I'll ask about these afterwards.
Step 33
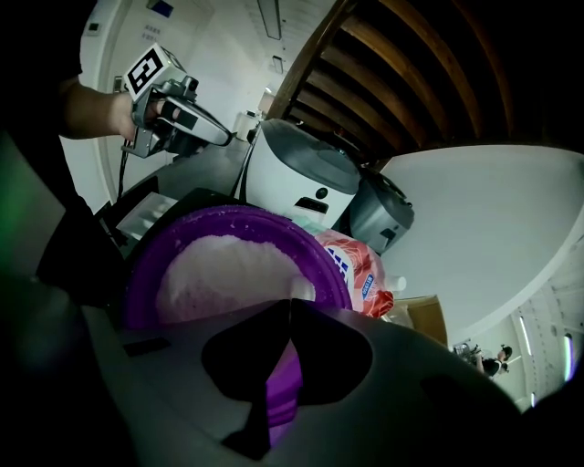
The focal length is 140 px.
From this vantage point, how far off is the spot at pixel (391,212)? 753 mm
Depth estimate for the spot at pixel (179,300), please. 91 mm
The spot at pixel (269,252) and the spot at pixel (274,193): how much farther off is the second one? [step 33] 355 mm
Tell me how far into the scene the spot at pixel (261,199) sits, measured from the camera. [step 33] 549 mm
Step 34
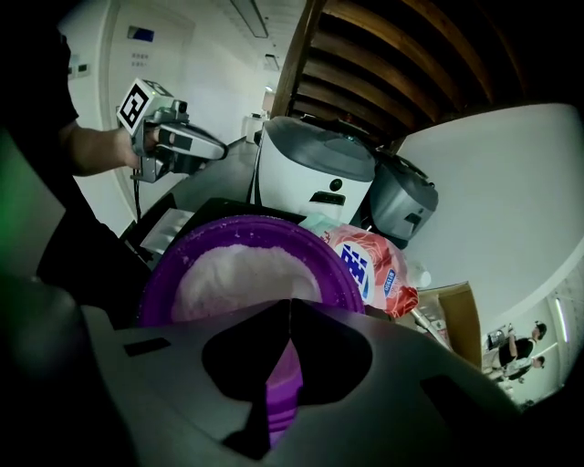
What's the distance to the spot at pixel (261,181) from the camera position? 592 mm
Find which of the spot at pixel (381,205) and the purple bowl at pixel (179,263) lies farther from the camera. The spot at pixel (381,205)
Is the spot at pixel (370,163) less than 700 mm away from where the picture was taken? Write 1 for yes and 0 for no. 1
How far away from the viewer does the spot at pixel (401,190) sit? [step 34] 652 mm
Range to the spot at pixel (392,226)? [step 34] 789 mm
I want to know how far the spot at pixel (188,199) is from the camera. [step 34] 1515 mm
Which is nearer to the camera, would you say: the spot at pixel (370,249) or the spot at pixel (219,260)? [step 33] The spot at pixel (219,260)
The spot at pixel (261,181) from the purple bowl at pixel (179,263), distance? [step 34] 558 mm
